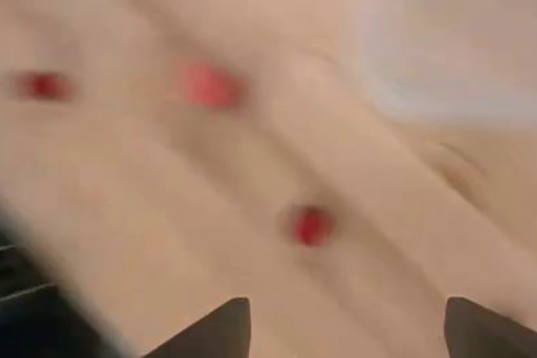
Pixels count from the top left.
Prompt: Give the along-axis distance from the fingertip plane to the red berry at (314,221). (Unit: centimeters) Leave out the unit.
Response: 13.3

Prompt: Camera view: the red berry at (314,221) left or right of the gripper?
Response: left

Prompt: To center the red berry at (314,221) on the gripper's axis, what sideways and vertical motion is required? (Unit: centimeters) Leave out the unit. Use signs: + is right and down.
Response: (-1.0, 2.1)

